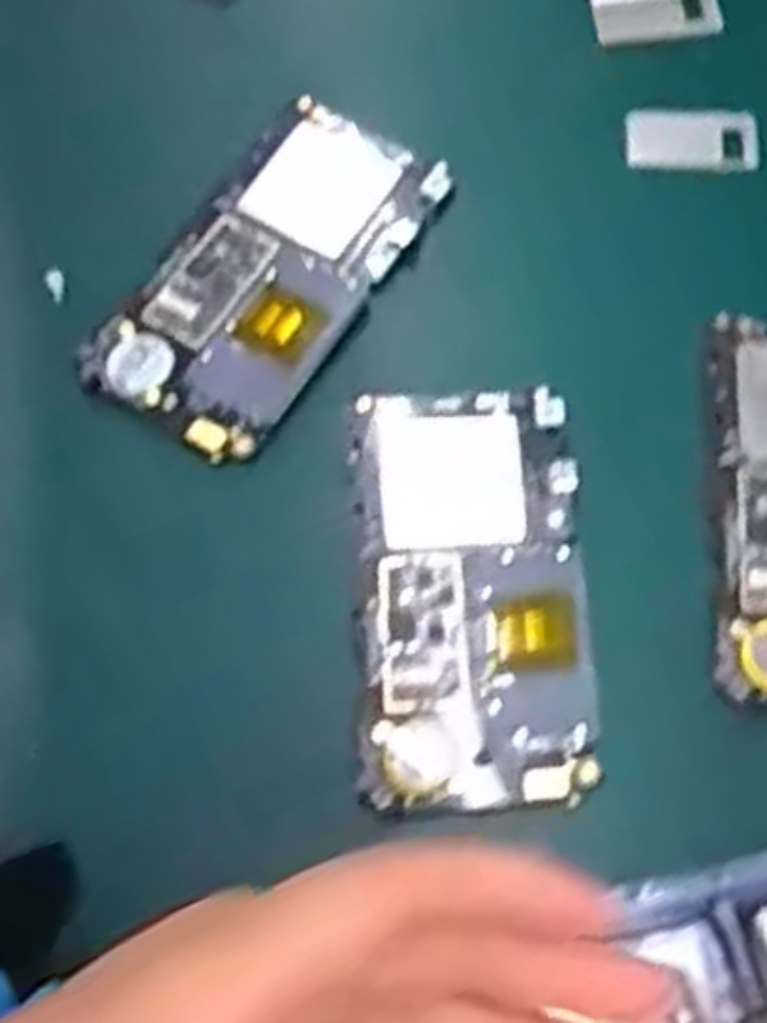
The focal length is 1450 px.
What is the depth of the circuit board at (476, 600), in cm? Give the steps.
Edge pixels: (468, 393), (481, 813)
Actual size ≈ 11.9 cm
Size in pixels = √((481 − 468)² + (813 − 393)²) = 420 px
Distance = focal length × actual size ÷ size in pixels = 1450 × 11.9 ÷ 420 = 41.1 cm
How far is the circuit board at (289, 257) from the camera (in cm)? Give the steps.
Edge pixels: (371, 130), (153, 416)
Actual size ≈ 11.4 cm
Size in pixels = √((371 − 153)² + (416 − 130)²) = 360 px
Distance = focal length × actual size ÷ size in pixels = 1450 × 11.4 ÷ 360 = 45.9 cm
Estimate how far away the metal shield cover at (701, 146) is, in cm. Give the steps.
Edge pixels: (624, 141), (760, 141)
Actual size ≈ 4.6 cm
Size in pixels = 760 − 624 = 136 px
Distance = focal length × actual size ÷ size in pixels = 1450 × 4.6 ÷ 136 = 49.0 cm
